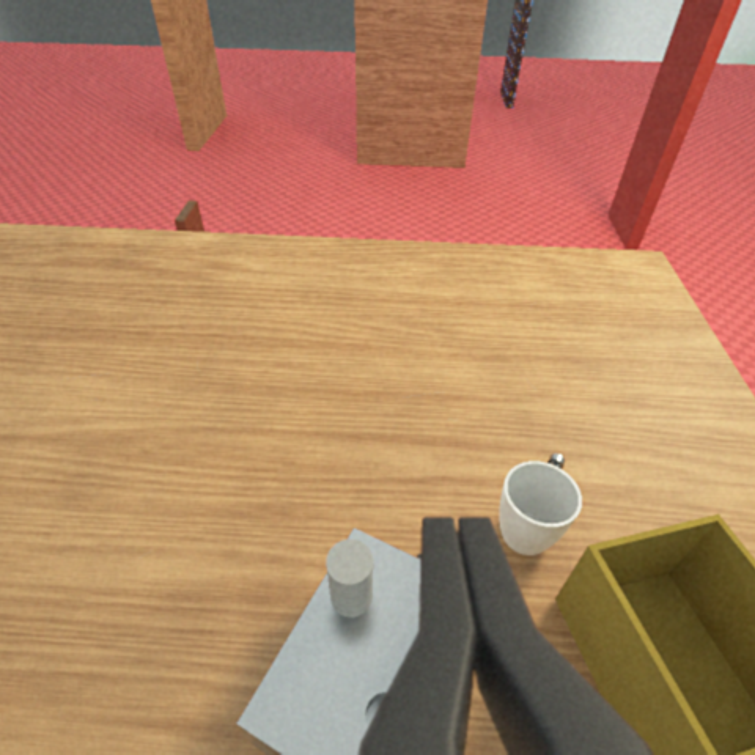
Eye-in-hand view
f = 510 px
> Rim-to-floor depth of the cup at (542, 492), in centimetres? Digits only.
5
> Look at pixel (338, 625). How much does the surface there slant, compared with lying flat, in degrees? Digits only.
1
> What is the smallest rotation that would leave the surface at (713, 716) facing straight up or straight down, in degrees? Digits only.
0
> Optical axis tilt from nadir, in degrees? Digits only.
45
